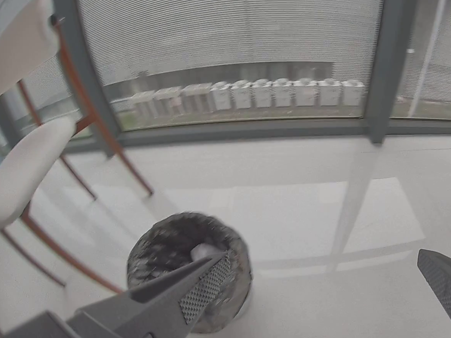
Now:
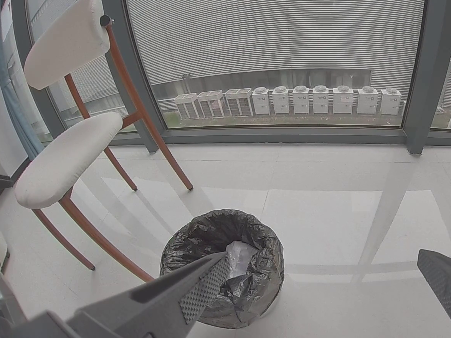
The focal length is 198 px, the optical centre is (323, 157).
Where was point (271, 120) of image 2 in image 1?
[233, 116]
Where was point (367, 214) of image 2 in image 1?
[334, 205]
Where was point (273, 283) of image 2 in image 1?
[242, 284]
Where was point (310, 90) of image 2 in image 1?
[271, 84]
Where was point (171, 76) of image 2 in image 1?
[125, 74]
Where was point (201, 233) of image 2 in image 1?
[163, 238]
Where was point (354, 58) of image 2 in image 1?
[315, 51]
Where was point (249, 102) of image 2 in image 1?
[209, 98]
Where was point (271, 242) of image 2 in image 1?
[235, 243]
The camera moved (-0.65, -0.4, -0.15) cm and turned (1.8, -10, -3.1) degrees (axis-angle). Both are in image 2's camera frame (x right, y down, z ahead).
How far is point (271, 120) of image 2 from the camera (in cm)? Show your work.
Match in image 1: (233, 116)
Lens distortion: too large to triangulate
Estimated depth ≈ 104.5 cm
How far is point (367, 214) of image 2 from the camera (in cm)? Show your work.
Match in image 1: (334, 205)
Lens distortion: small
Corrected for the turn = (334, 205) rotated by (-1.8, 10, 3.1) degrees = (367, 214)
Parallax in x = 367 − 367 = 0 px, too small to triangulate
Estimated depth ≈ 68.1 cm
